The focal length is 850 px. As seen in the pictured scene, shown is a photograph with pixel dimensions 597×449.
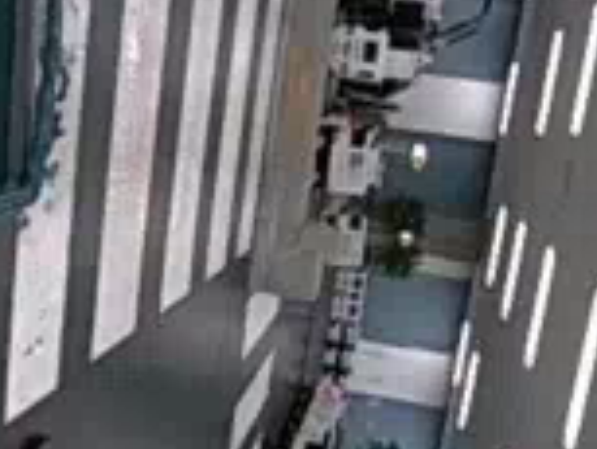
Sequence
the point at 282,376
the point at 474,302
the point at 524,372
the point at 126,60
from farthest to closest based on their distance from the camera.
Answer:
the point at 474,302 → the point at 282,376 → the point at 524,372 → the point at 126,60

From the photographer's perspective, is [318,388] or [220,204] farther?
[318,388]

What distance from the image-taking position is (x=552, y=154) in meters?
9.353

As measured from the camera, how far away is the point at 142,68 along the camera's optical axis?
3426 mm

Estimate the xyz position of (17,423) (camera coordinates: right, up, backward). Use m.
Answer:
(-0.921, -0.652, -2.673)

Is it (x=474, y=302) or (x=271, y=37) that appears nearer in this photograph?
(x=271, y=37)

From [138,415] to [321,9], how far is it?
4.198m

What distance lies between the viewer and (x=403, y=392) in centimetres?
1199.8

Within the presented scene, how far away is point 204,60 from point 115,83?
127.5 centimetres

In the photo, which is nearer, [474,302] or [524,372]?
[524,372]

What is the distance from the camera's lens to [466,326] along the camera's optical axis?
1178.9 cm

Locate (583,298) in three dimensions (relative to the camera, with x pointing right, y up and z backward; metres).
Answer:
(2.277, -0.609, -6.936)

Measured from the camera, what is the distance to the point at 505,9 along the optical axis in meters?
11.769

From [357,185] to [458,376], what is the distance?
12.712 ft

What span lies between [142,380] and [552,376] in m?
4.479

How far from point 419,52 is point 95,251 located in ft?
23.594

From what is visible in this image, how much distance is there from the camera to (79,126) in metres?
2.868

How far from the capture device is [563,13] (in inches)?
395.05

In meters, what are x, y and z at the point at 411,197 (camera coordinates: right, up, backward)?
(1.545, 0.358, -11.954)

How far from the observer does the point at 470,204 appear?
11778mm

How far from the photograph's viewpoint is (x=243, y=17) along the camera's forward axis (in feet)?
16.804

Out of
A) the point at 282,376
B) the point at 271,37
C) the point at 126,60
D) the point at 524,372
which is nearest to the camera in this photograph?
the point at 126,60

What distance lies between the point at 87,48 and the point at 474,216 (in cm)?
944.2
